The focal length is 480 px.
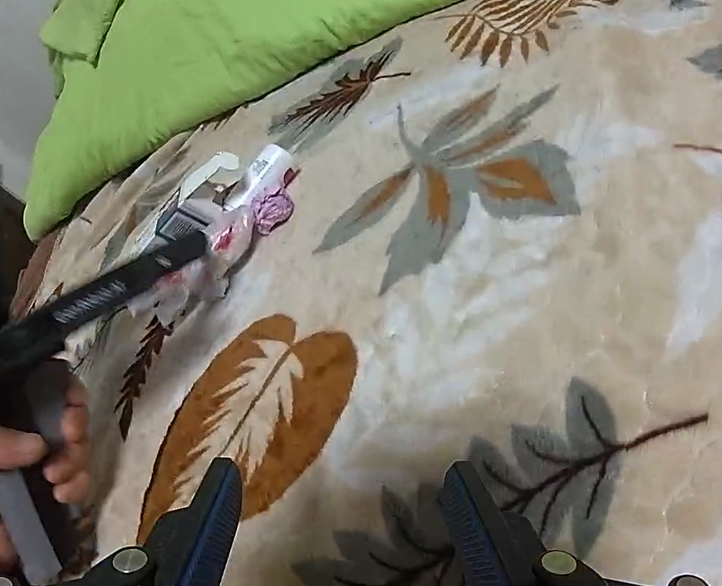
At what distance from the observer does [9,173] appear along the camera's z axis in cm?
97.4

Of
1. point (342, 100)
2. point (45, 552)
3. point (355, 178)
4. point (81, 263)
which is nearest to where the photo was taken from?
point (45, 552)

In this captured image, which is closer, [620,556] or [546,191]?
[620,556]

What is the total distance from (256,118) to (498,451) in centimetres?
43.1

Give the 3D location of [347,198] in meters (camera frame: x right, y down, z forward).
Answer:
(-0.008, -0.060, 0.299)

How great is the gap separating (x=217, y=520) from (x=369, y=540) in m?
0.087

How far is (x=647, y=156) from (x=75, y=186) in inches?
27.54

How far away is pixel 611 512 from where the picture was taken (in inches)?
4.79

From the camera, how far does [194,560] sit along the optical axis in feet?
0.242

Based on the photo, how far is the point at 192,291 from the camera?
0.304m

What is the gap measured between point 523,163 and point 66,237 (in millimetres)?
667

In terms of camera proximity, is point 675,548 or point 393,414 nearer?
point 675,548

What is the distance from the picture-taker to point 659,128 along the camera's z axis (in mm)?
196

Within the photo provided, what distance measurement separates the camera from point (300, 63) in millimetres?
470

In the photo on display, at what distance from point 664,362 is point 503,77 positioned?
0.743ft

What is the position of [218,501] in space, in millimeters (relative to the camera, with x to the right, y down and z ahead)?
(-31, 46, 94)

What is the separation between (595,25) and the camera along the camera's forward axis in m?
0.250

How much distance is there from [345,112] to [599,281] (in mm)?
267

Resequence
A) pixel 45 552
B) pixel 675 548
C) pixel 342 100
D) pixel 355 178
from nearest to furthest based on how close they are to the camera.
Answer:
pixel 675 548, pixel 45 552, pixel 355 178, pixel 342 100

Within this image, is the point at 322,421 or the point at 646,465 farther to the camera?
the point at 322,421

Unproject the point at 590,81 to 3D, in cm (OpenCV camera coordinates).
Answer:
(13.4, -12.7, 23.5)

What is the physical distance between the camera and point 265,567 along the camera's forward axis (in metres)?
0.171

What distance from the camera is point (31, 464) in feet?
0.593
